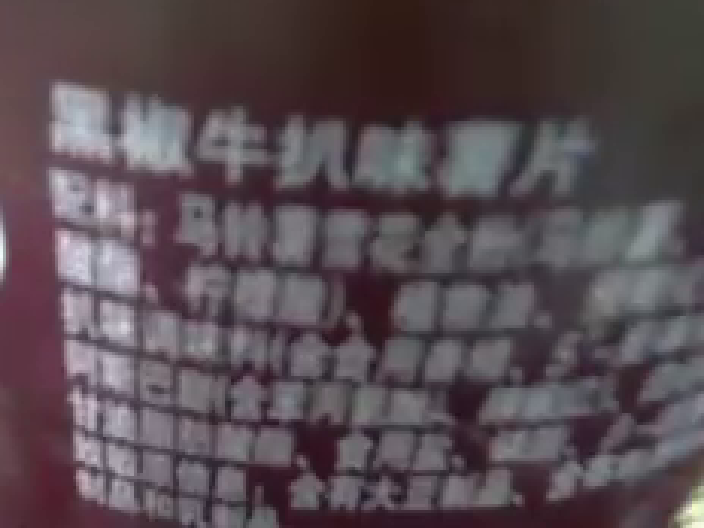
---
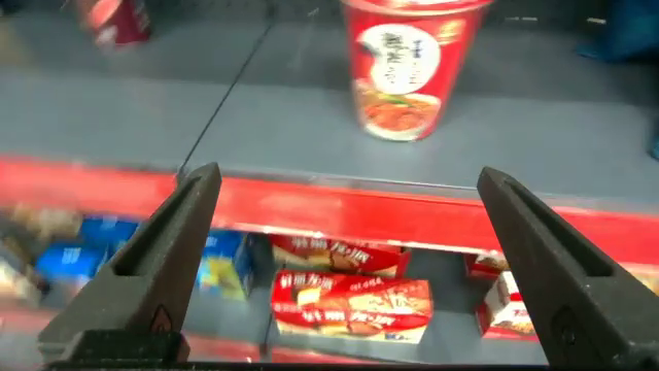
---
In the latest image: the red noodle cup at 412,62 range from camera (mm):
232
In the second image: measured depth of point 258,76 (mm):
364
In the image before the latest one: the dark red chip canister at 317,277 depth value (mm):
38
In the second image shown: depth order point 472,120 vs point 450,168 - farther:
point 472,120
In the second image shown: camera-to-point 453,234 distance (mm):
249
